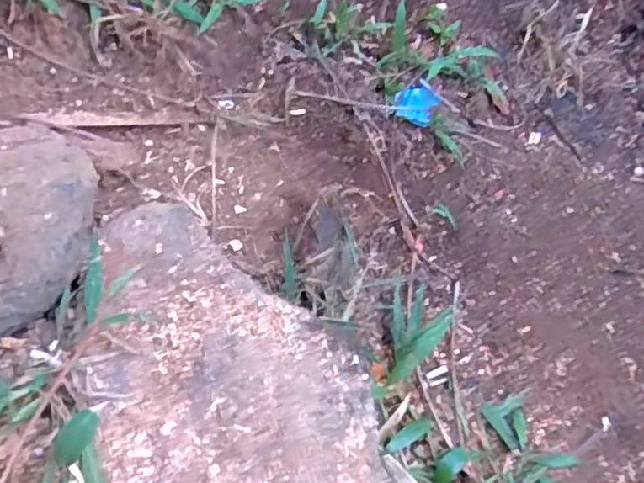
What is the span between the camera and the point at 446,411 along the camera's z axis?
71.9 cm

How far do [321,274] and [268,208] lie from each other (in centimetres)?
9.4

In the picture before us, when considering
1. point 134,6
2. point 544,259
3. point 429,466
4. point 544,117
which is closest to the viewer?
point 429,466

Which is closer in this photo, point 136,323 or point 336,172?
point 136,323

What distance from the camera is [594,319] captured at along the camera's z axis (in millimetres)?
870

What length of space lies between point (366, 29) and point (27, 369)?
721 mm

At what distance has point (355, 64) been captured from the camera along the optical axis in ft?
3.069

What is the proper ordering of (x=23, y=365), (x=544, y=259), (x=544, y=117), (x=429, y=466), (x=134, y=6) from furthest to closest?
1. (x=544, y=117)
2. (x=544, y=259)
3. (x=134, y=6)
4. (x=429, y=466)
5. (x=23, y=365)

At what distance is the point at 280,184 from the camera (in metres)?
0.729

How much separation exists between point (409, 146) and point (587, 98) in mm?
460

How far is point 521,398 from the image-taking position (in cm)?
74.6

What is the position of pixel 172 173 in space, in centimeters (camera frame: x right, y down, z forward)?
(-16.1, -7.3, 67.8)

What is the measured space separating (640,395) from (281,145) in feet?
1.899

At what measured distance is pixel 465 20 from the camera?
109.4 cm

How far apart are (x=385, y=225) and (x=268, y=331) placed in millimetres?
314

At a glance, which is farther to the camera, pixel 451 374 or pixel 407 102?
pixel 407 102

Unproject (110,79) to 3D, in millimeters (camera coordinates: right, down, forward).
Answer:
(-240, -184, 715)

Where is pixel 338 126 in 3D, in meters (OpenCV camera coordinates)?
(0.023, -0.155, 0.849)

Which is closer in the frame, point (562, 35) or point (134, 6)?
point (134, 6)

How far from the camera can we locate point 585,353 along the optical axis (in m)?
0.817

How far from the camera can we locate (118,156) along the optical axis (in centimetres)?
63.3

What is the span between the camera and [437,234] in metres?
0.827

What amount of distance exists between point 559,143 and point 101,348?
85.9cm
